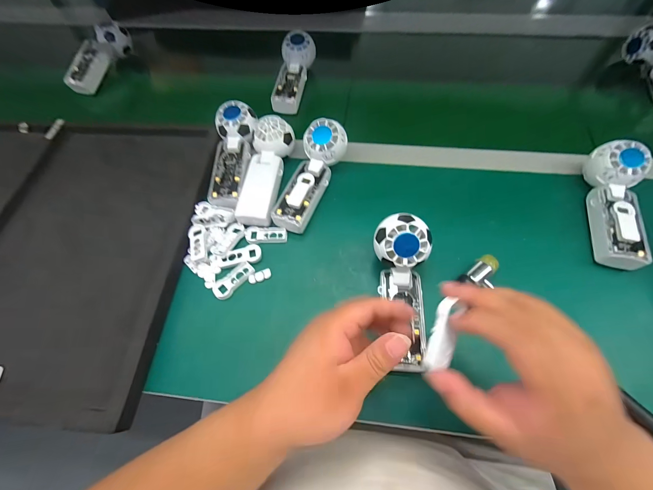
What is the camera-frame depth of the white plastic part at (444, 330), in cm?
21.4
